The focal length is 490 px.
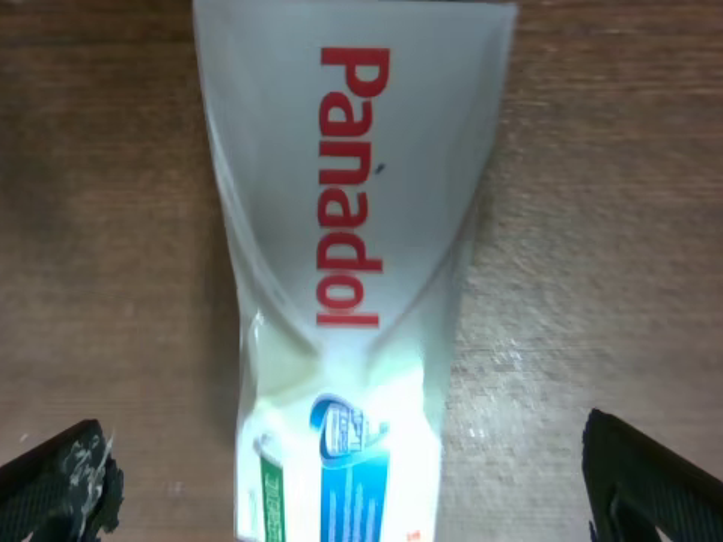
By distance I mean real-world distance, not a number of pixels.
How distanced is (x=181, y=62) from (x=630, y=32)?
95 mm

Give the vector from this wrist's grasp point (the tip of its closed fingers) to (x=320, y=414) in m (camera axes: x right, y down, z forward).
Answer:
(-0.001, -0.005, 0.004)

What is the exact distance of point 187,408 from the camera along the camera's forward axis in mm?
135

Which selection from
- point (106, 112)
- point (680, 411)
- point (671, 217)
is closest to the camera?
point (106, 112)

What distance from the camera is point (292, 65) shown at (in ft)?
0.25

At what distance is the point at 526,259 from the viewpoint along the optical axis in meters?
0.12

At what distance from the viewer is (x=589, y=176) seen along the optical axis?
4.64 inches

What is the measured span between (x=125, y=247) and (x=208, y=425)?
57mm

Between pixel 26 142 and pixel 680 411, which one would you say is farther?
pixel 680 411

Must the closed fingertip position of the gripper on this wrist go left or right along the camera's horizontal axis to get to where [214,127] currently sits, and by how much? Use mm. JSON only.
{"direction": "left", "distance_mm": 17}

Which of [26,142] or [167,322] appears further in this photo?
[167,322]

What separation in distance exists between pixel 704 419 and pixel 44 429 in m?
0.19

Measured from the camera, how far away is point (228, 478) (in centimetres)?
14.6

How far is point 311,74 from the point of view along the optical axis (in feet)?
0.25

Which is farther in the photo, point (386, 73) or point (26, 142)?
point (26, 142)

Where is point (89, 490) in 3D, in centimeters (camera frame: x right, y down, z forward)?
(-5.0, 4.1, 8.7)

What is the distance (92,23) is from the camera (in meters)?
0.10

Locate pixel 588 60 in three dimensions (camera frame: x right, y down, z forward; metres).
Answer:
(0.048, -0.045, 0.108)

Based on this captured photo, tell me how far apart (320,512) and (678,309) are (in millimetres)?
106

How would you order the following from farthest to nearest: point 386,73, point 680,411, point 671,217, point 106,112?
point 680,411 > point 671,217 > point 106,112 > point 386,73

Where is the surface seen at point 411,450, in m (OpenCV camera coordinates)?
(0.011, 0.038, 0.105)

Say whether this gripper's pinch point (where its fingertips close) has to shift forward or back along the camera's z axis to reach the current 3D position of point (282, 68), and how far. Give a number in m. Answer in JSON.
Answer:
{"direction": "back", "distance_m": 0.019}

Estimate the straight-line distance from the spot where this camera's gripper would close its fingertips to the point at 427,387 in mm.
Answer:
24

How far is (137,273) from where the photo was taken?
0.12 meters

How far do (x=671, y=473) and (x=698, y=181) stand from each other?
0.252ft

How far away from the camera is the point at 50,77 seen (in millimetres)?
99

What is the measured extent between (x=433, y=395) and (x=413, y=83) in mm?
60
